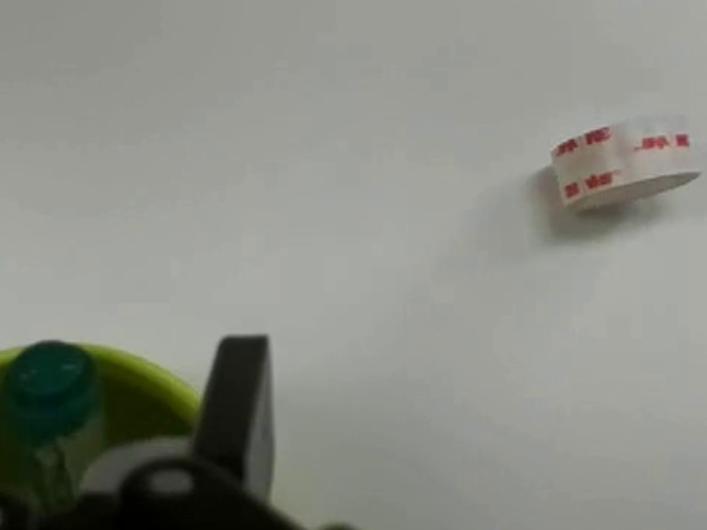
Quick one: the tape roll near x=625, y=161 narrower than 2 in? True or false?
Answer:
true
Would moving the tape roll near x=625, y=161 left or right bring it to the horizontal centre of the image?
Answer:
left
